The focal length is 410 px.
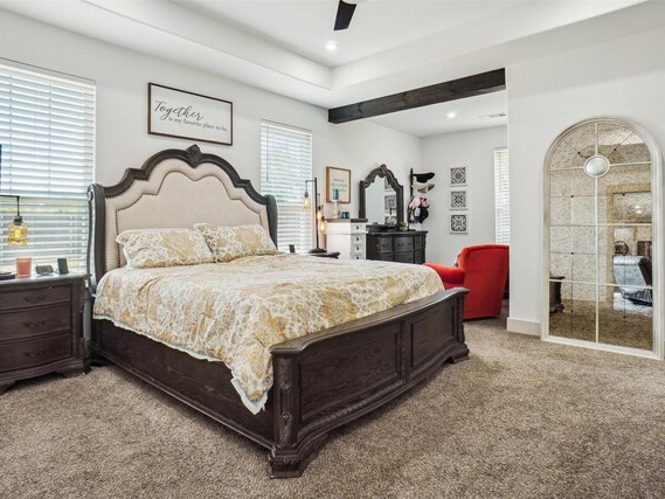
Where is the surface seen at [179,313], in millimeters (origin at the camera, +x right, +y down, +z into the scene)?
(-886, 372, 2353)

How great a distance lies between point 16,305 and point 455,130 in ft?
21.4

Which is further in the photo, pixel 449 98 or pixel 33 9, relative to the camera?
pixel 449 98

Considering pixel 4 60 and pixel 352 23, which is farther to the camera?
pixel 352 23

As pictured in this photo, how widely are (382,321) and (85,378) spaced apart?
2279 millimetres

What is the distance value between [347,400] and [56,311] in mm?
2254

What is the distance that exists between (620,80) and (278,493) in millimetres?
4157

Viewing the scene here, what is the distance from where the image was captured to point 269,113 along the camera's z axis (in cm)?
497

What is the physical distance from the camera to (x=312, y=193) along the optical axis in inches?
218

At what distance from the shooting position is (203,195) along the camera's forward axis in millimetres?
4213

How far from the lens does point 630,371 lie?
308 centimetres

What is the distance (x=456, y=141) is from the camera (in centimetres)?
721

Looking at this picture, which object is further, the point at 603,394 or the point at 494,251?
the point at 494,251

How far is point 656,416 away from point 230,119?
4.43 metres

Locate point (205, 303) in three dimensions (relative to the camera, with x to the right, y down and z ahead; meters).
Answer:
(-0.69, 0.29, 2.20)

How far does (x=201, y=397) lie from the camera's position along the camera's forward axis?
89.1 inches

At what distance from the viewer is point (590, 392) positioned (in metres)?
2.68

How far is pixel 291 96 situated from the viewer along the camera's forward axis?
5.13 metres

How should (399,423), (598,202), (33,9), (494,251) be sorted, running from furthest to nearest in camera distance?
1. (494,251)
2. (598,202)
3. (33,9)
4. (399,423)

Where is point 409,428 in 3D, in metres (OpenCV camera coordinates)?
(0.41, 0.96, 2.19)

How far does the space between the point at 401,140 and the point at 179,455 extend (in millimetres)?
6280

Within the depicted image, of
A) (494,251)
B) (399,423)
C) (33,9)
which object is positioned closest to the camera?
(399,423)

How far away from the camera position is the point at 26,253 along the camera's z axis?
3243 mm
